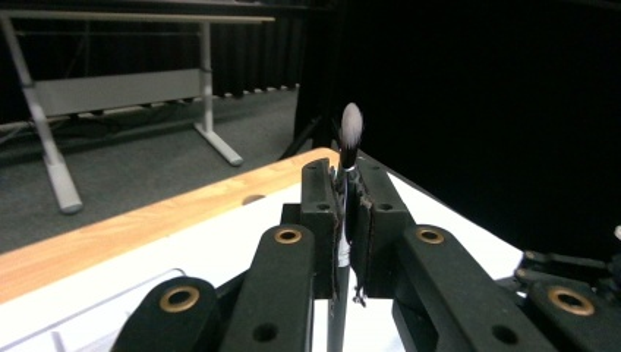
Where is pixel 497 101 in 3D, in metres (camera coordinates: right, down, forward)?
(0.591, -0.235, 1.001)

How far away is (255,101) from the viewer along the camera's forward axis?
7.927ft

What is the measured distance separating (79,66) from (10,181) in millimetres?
665

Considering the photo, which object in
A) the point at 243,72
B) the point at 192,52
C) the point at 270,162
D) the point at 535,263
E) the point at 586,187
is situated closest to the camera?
the point at 535,263

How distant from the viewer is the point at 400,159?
137.0cm

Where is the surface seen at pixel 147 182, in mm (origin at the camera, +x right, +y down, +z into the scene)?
(-759, 29, 1472)

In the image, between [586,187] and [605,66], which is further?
[586,187]

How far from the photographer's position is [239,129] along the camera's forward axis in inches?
79.13

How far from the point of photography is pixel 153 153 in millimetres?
1670

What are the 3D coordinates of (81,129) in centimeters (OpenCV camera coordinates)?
(-127.5, -25.9, 175.4)

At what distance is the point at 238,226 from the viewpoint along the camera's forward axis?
44.6 centimetres

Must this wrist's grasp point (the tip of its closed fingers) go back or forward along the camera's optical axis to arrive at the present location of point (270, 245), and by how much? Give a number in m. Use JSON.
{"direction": "back", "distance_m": 0.045}

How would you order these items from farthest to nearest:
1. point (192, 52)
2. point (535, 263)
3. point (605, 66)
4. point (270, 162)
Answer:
point (192, 52)
point (270, 162)
point (605, 66)
point (535, 263)

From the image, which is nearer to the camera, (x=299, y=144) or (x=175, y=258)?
(x=175, y=258)

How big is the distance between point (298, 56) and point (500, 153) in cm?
200.8

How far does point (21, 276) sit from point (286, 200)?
13.22 inches

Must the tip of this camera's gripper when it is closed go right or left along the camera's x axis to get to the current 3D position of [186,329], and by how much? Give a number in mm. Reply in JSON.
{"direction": "left", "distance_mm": 29}

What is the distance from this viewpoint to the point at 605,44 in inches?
31.01

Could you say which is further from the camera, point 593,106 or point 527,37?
point 527,37

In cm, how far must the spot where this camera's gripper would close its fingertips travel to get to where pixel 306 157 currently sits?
55.6

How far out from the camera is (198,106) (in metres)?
2.200

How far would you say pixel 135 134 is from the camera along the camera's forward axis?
1.796 metres

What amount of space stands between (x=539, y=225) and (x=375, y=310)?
90.2cm

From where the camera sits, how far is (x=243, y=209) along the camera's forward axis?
18.84 inches

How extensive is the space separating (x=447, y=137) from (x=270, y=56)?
1.734 m

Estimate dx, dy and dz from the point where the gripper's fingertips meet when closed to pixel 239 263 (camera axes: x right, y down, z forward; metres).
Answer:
(-0.098, 0.101, 0.282)

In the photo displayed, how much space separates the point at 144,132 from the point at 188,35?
25.45 inches
